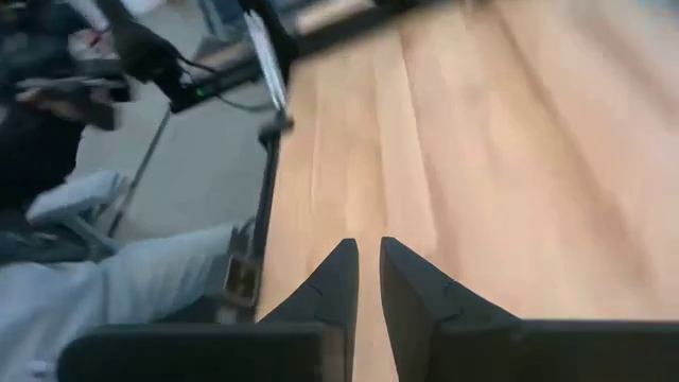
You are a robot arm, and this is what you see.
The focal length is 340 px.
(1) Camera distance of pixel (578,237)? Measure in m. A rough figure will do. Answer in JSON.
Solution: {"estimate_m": 0.27}
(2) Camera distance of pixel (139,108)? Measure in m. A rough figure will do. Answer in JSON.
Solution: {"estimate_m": 3.09}
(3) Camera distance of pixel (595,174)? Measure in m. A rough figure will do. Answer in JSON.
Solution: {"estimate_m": 0.30}
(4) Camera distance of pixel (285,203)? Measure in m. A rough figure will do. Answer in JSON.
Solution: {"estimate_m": 0.43}
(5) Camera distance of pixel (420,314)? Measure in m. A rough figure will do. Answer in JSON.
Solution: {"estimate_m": 0.07}
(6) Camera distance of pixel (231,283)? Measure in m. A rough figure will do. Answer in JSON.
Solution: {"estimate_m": 0.34}
